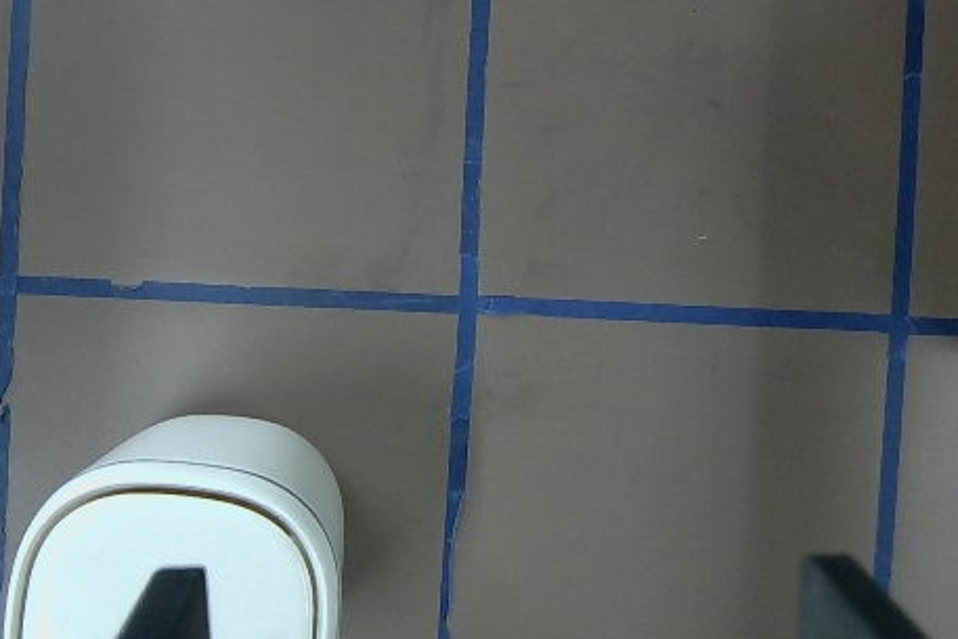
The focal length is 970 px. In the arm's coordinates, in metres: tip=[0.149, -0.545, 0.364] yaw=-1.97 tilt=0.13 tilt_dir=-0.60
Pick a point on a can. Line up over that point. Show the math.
Can: pixel (256, 568)
Spot straight below the gripper: (434, 363)
Error right in the image ≈ -0.075 m
Error up in the image ≈ -0.066 m
Image right, in the arm's axes = (cos(yaw), sin(yaw)) = (cos(-1.97), sin(-1.97)) = (-0.389, -0.921)
Image up, in the arm's axes = (-sin(yaw), cos(yaw)) = (0.921, -0.389)
Move = error right × image right + error up × image up = -0.075 × (-0.389, -0.921) + (-0.066) × (0.921, -0.389) = (-0.032, 0.095) m
Target = tip + move = (0.149, -0.545) + (-0.032, 0.095) = (0.117, -0.450) m
Distance to move = √((-0.032)² + 0.095²) = 0.100 m
Lined up already (within 0.02 m)? 0.100 ≥ 0.02, so no
